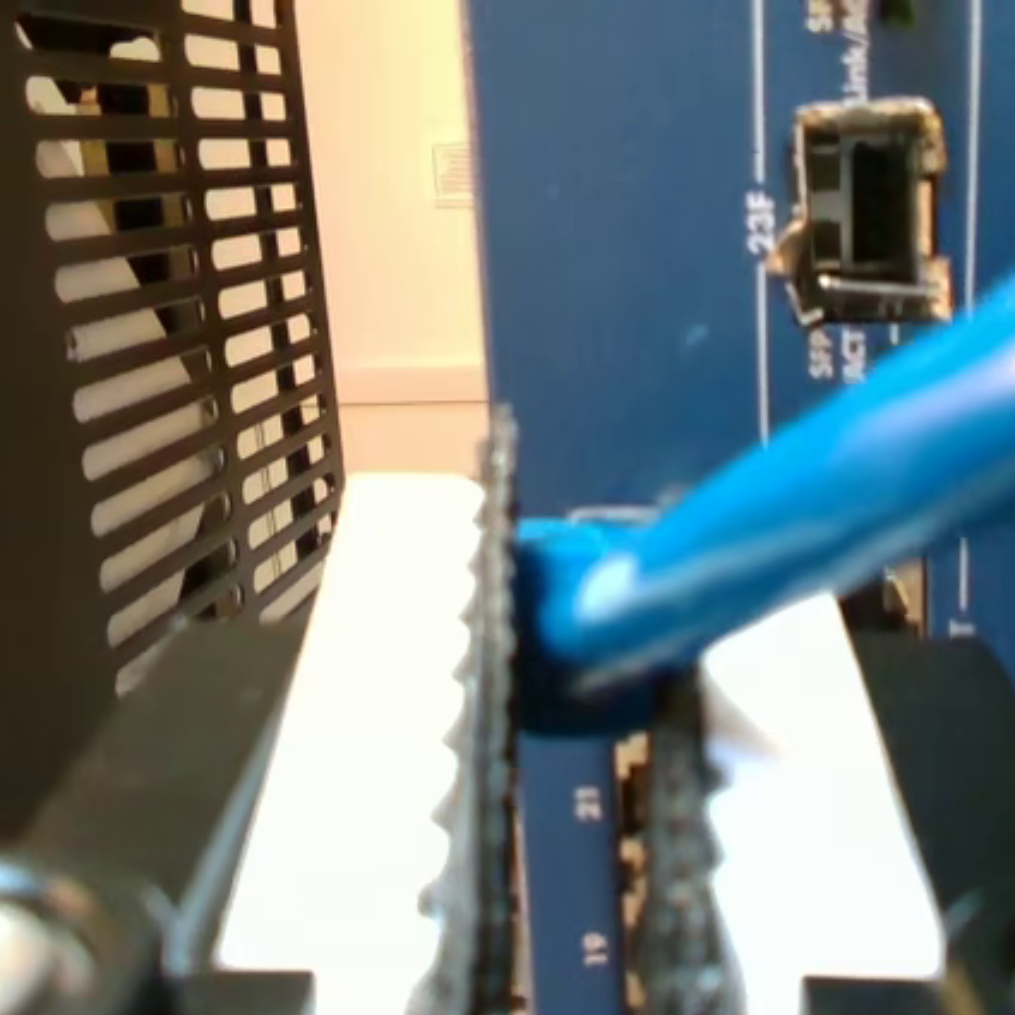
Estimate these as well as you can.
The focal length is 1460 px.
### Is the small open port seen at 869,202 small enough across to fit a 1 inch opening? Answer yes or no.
Yes

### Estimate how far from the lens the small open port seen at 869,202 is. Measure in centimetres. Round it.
About 11 centimetres

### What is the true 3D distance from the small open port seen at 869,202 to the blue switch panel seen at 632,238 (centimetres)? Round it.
About 2 centimetres

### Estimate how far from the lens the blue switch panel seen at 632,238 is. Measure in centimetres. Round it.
About 11 centimetres

